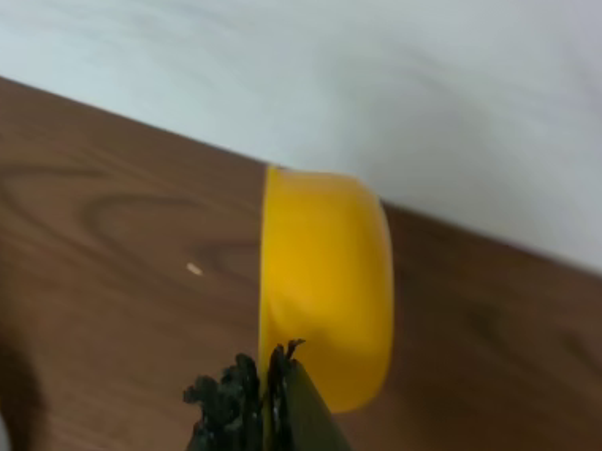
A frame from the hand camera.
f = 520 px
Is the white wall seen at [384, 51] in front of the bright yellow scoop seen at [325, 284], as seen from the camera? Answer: no
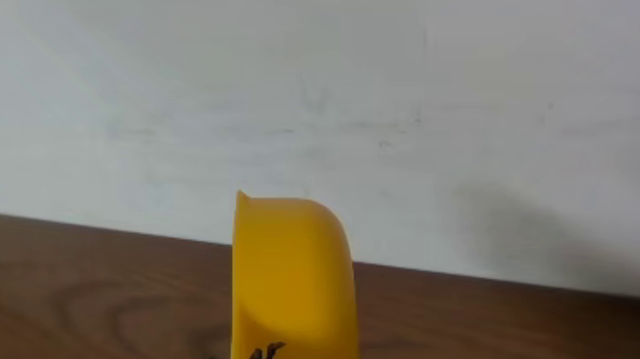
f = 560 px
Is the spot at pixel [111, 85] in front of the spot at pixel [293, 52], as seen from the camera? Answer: no
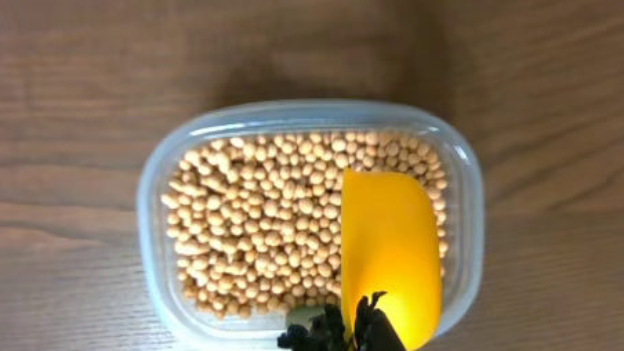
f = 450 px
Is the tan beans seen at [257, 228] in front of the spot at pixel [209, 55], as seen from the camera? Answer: yes
